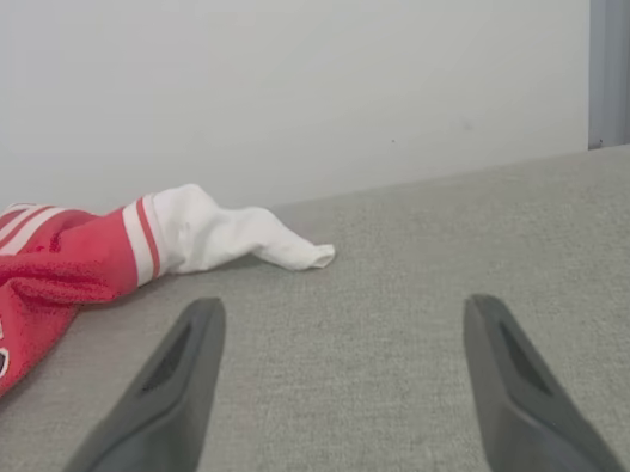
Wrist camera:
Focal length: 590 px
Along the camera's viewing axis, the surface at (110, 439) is 76 mm out.
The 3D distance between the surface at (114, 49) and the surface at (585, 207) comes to 377 mm.
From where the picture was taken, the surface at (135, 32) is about 470 mm away.
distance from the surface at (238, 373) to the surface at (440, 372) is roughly 83 mm
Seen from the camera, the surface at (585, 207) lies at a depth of 290 mm.
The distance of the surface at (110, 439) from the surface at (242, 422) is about 157 mm.
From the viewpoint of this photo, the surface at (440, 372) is 223 mm away.
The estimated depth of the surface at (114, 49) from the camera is 477 mm.
